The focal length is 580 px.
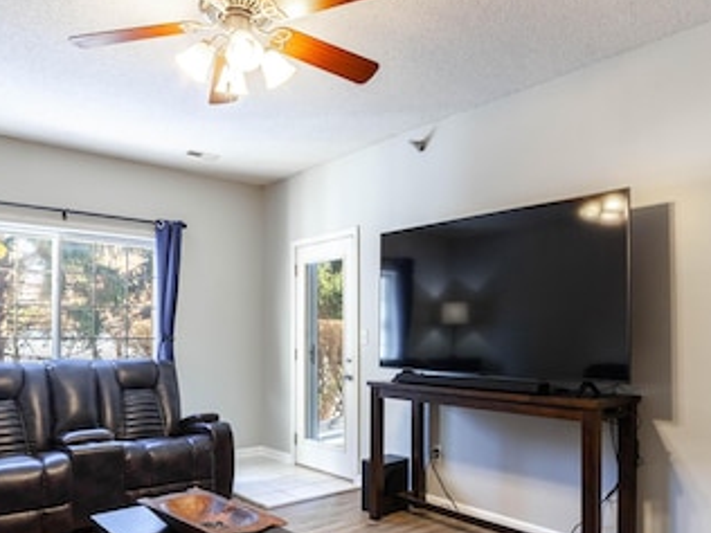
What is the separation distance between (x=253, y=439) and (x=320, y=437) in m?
0.86

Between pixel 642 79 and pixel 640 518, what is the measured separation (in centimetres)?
224

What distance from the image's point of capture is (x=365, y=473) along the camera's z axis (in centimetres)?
385

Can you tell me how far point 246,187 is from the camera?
5779 millimetres

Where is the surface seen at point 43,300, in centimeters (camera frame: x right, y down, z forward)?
(-249, 29, 451)

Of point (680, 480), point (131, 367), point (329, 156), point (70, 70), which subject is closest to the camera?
point (680, 480)

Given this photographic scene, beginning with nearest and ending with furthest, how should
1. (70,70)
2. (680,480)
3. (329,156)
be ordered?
(680,480) < (70,70) < (329,156)

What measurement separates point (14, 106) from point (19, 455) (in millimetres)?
2231

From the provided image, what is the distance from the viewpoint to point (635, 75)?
10.5 feet

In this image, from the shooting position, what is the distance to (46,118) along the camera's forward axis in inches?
158

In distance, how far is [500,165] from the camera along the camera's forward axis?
3776 millimetres

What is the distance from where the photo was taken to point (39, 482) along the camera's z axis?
10.1 feet

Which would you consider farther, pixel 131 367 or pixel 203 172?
pixel 203 172

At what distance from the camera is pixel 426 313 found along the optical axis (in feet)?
12.1

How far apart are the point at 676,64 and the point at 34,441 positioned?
4.25 meters

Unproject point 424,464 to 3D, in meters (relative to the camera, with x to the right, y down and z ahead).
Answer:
(0.47, 1.39, 3.94)

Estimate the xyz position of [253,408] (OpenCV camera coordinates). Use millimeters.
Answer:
(-1017, 1416, 5574)

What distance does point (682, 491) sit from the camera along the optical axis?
2.78m

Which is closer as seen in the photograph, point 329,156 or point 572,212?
point 572,212

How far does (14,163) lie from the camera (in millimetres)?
4412

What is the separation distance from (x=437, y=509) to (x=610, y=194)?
2038 mm

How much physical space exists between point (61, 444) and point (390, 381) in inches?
86.2

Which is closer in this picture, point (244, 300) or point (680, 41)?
point (680, 41)
